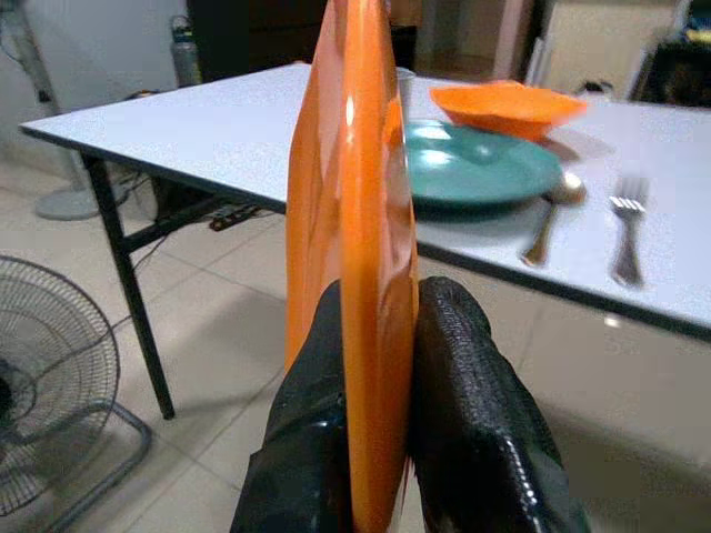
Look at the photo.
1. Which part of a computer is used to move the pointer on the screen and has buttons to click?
The mouse
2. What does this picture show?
A black gripper holds an orange item upright in front of a white table with a green plate, an orange dish, a spoon and a fork on it, and a fan stands on the floor to the left.
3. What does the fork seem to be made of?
Metal
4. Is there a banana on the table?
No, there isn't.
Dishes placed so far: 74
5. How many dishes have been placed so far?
74 dishes
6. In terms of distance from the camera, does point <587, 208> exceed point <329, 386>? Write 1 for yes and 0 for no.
1
